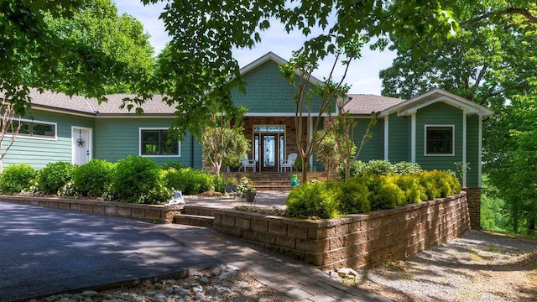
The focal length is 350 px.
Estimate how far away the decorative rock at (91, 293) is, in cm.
323.7
